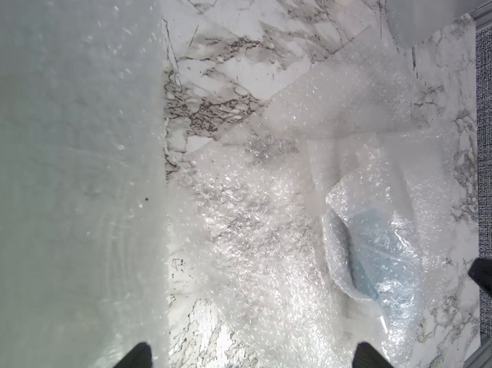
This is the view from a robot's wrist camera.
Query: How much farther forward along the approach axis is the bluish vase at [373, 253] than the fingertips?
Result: 15.4 cm
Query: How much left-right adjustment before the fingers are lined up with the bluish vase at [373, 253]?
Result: 13.2 cm to the right
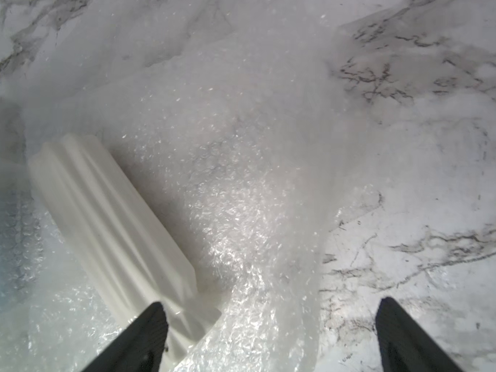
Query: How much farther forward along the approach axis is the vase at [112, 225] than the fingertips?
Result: 9.3 cm
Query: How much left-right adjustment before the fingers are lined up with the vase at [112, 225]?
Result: 11.9 cm to the left
